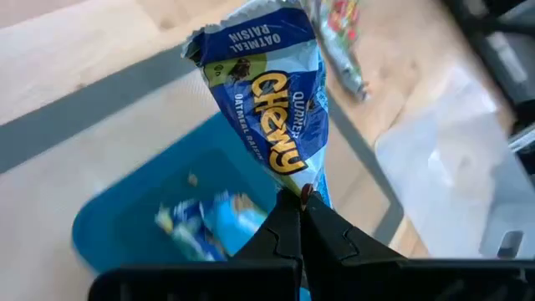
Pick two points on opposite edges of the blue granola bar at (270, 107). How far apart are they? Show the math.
Actual span ≈ 3.5 cm
Edges: (236, 131), (324, 72)
Span in pixels = √((324 - 236)² + (131 - 72)²) = 106 px
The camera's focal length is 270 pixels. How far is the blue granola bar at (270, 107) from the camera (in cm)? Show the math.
Depth = focal length × actual span / span in pixels = 270 × 3.5 / 106 = 8.9 cm
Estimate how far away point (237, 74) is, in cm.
8.8
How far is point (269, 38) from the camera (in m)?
0.084
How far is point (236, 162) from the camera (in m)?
0.241
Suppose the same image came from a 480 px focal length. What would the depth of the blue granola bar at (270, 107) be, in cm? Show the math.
Depth = focal length × actual span / span in pixels = 480 × 3.5 / 106 = 15.8 cm
